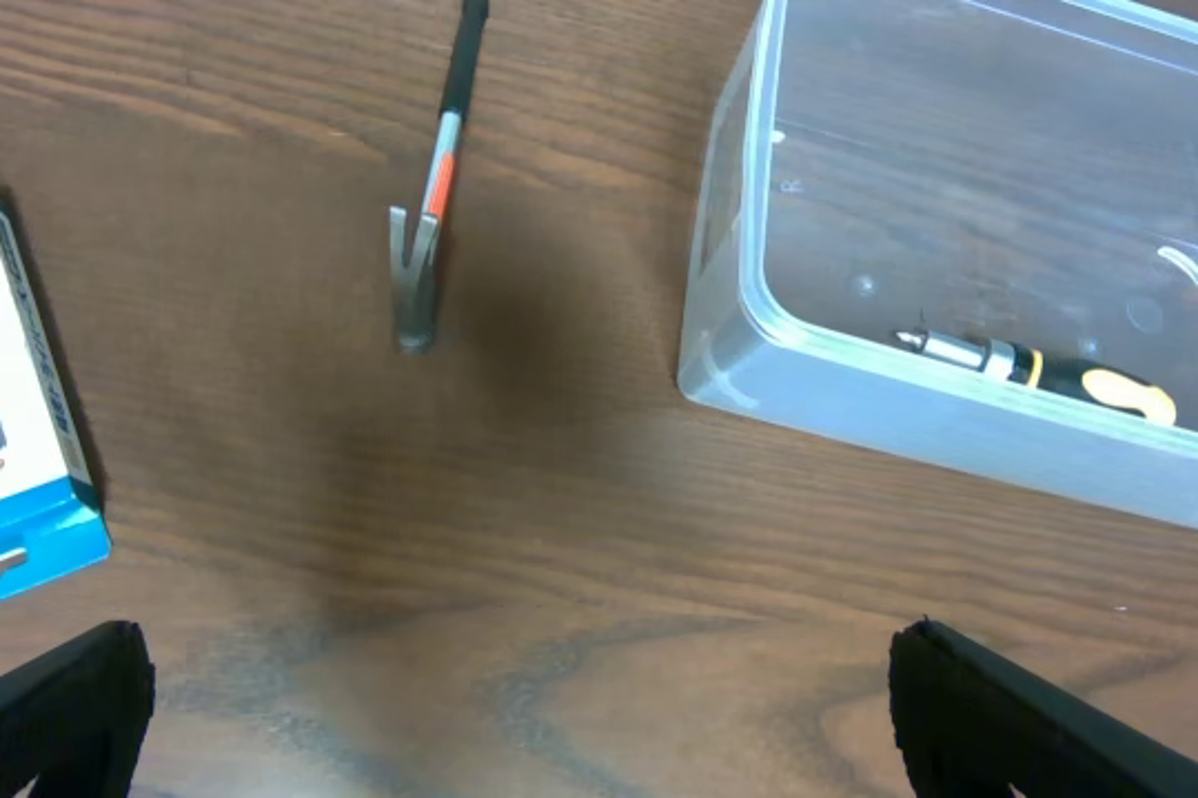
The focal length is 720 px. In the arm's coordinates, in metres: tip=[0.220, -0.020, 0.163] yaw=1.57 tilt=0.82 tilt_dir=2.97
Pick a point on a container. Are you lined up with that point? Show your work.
Container: at (977, 167)
Spot straight below the gripper: (453, 655)
Gap right in the image: about 0.256 m
Gap up in the image: about 0.242 m
Image right, in the arm's axes = (cos(yaw), sin(yaw)) = (cos(1.57), sin(1.57)) = (0.001, 1.000)
Image up, in the arm's axes = (-sin(yaw), cos(yaw)) = (-1.000, 0.001)
Move = gap right * image right + gap up * image up = 0.256 * (0.001, 1.000) + 0.242 * (-1.000, 0.001) = (-0.242, 0.256) m
New position = tip + move = (0.220, -0.020) + (-0.242, 0.256) = (-0.022, 0.236) m
Length of the move = sqrt((-0.242)^2 + 0.256^2) = 0.352 m
Lined up (within 0.02 m)? 0.352 >= 0.02, so no
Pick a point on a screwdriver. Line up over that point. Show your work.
Screwdriver: at (1077, 377)
Spot straight below the gripper: (453, 655)
Gap right in the image: about 0.264 m
Gap up in the image: about 0.118 m
Image right, in the arm's axes = (cos(yaw), sin(yaw)) = (cos(1.57), sin(1.57)) = (0.001, 1.000)
Image up, in the arm's axes = (-sin(yaw), cos(yaw)) = (-1.000, 0.001)
Move = gap right * image right + gap up * image up = 0.264 * (0.001, 1.000) + 0.118 * (-1.000, 0.001) = (-0.118, 0.264) m
New position = tip + move = (0.220, -0.020) + (-0.118, 0.264) = (0.102, 0.244) m
Length of the move = sqrt((-0.118)^2 + 0.264^2) = 0.289 m
Lined up already (within 0.02 m)? 0.289 >= 0.02, so no
